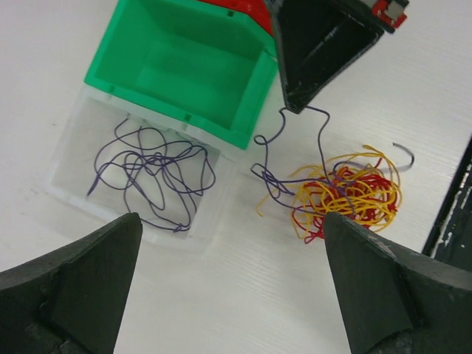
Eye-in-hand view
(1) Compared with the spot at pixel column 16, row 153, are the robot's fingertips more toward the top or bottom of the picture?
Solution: bottom
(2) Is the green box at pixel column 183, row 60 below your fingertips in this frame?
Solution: no
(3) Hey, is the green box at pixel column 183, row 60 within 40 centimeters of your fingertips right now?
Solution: yes
